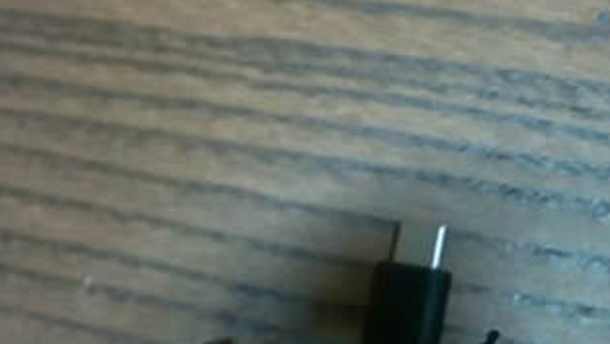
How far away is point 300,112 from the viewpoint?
4.55 inches

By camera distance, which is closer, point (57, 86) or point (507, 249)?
point (507, 249)

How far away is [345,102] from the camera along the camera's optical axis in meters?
0.115

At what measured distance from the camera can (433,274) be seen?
3.85 inches

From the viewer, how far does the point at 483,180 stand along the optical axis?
10.7cm

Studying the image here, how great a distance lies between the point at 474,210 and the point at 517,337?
22mm

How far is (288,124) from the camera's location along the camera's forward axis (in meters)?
0.115

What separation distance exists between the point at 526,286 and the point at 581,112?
0.032 meters

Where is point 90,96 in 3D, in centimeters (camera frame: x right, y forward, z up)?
(-4.0, 12.3, 1.4)

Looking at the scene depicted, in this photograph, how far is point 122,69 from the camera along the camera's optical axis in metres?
0.123

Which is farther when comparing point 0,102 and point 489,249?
point 0,102

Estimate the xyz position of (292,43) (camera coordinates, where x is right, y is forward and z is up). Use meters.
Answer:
(-0.002, 0.119, 0.024)

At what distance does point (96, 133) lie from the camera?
0.120 meters

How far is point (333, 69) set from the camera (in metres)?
0.117

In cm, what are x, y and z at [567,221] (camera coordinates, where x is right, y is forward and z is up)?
(4.4, 10.3, -0.8)

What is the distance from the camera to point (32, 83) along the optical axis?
125 mm

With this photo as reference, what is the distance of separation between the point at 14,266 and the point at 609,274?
102 millimetres

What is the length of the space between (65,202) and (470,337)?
75mm

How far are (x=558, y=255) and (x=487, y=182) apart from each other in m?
0.017

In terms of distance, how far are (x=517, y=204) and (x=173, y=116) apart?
6.4 centimetres
